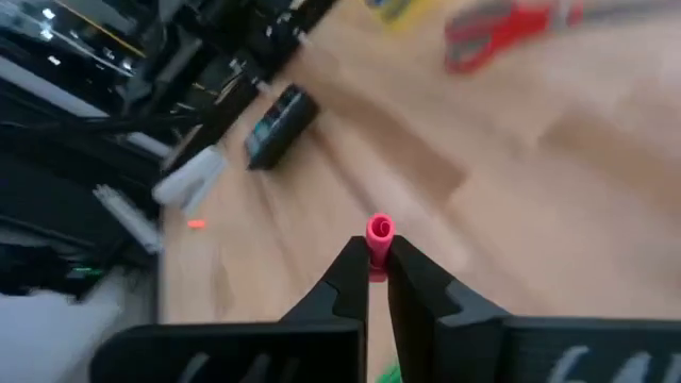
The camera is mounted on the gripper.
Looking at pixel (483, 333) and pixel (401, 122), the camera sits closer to pixel (483, 333).
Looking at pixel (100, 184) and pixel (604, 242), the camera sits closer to pixel (604, 242).
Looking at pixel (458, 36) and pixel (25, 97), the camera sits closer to pixel (458, 36).
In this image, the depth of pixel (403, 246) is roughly 97 mm.
